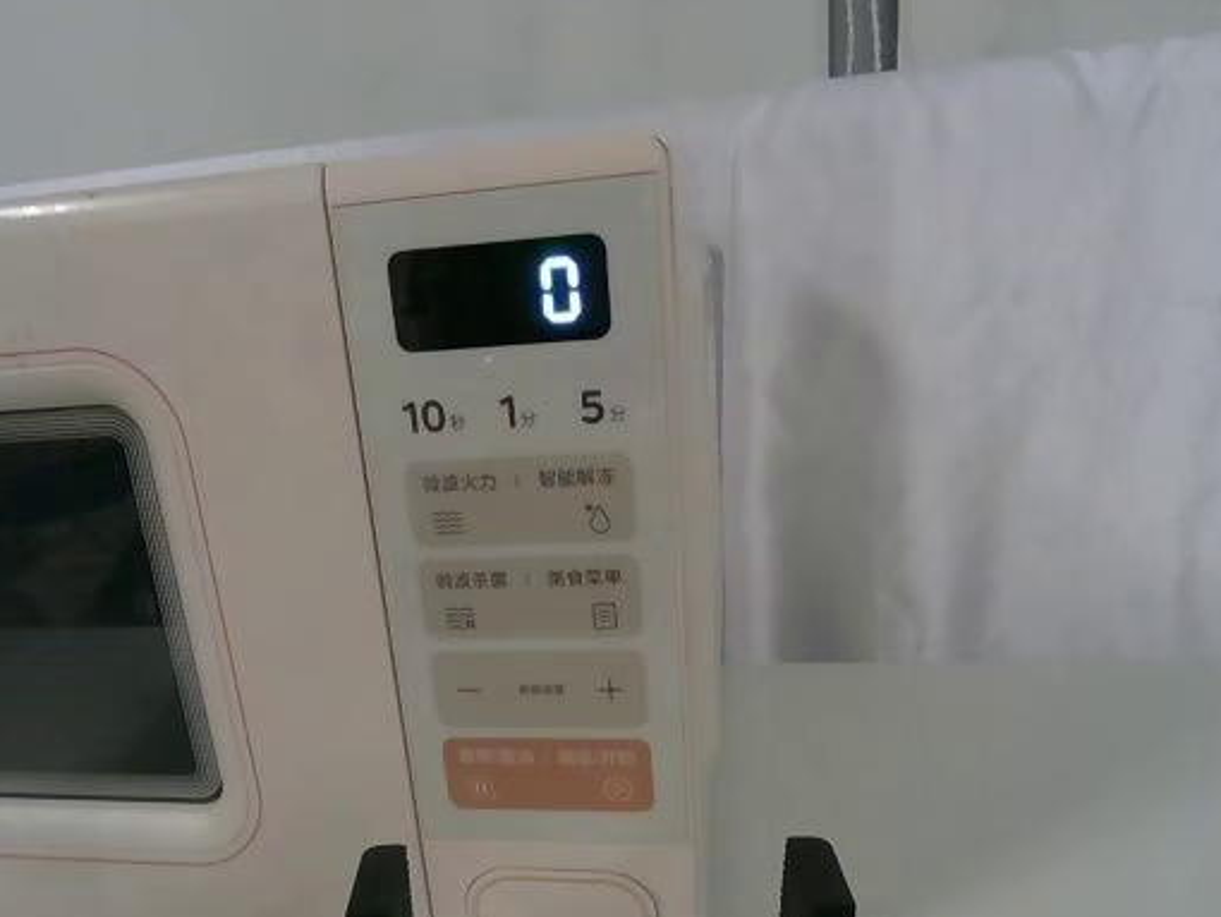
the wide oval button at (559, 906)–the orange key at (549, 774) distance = 45 mm
